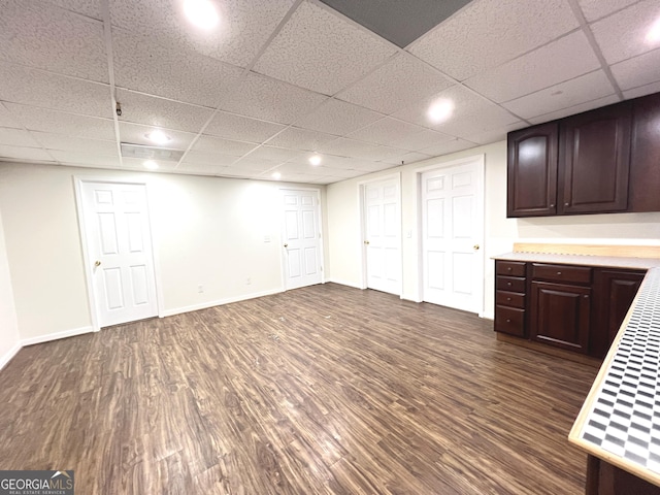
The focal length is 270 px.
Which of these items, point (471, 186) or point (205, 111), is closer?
point (205, 111)

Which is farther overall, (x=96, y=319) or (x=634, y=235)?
(x=96, y=319)

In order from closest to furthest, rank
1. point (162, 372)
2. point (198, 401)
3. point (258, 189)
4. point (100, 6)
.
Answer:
point (100, 6)
point (198, 401)
point (162, 372)
point (258, 189)

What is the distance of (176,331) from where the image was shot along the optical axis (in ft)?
11.9

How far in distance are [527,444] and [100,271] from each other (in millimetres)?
5092

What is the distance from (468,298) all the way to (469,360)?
1514 millimetres

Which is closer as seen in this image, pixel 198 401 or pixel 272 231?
pixel 198 401

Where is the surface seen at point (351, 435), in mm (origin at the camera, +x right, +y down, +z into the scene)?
(137, 1221, 1733)

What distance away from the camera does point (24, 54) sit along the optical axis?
1.39m

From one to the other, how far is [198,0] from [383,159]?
3198 millimetres

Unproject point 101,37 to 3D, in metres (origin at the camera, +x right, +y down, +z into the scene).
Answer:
(-1.12, -1.03, 1.31)

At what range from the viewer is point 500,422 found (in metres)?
1.79

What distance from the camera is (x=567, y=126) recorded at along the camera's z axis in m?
2.57

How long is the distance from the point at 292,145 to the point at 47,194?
10.7ft

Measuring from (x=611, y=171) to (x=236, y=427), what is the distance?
3740mm

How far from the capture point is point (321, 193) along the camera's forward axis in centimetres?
606

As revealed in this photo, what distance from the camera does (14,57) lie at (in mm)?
1409

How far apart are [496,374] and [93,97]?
381 cm

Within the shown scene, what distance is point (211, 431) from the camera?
1.82 metres

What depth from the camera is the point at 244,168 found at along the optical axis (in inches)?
165

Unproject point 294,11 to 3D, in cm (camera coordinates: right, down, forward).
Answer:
(-16, -108, 122)

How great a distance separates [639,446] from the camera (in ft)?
1.81

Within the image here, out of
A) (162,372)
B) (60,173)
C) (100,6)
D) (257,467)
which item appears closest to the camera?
(100,6)
